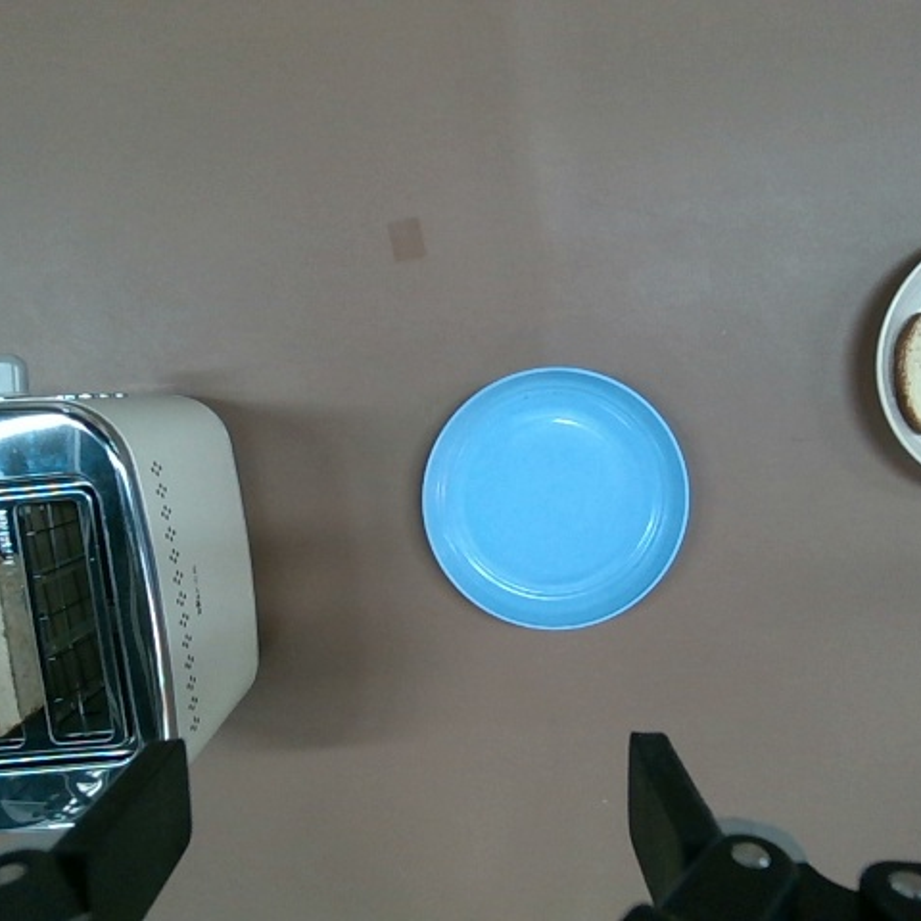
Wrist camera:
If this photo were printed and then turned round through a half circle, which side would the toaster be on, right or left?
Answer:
right
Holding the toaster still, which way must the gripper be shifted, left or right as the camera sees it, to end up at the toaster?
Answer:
left
